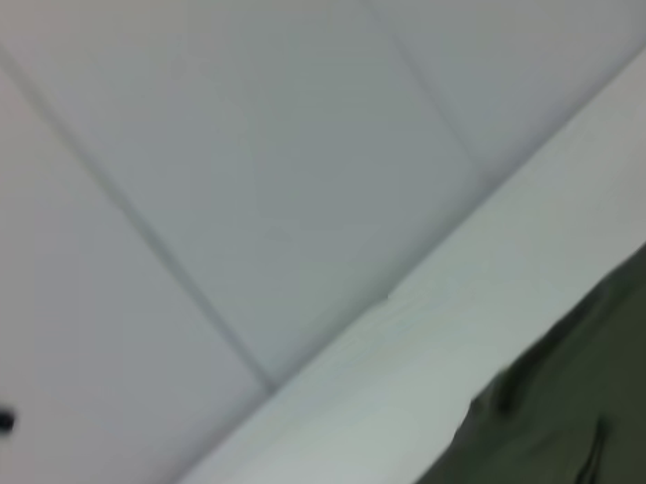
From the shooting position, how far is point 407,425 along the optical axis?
2.092 ft

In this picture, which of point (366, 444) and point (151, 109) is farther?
point (151, 109)

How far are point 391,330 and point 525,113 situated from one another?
15.20 inches

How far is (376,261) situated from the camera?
96.6cm

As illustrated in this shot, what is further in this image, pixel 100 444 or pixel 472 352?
pixel 100 444

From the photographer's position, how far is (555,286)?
68.6cm

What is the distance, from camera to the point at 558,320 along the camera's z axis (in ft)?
2.070

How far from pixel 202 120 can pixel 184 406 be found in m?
0.300

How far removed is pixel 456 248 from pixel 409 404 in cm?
29.7

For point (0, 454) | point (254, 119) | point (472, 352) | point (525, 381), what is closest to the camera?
point (525, 381)

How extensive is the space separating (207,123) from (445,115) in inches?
11.75

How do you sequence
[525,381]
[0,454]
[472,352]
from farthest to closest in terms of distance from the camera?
[0,454] > [472,352] > [525,381]

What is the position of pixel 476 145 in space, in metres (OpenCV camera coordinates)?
(0.188, -0.118, 1.034)

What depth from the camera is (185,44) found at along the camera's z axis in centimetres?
87.8

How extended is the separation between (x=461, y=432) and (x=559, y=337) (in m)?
0.104

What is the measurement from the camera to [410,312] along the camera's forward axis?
848 millimetres

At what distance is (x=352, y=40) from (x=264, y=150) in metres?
0.170

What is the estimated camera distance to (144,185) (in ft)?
2.804

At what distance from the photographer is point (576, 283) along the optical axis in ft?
2.189

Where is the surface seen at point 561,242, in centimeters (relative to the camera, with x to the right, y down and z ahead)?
(21.4, 0.0, 76.0)

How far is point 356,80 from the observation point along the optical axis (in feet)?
3.167

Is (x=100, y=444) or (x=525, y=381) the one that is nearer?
(x=525, y=381)

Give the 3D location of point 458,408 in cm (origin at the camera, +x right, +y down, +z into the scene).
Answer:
(9.9, 12.2, 60.9)
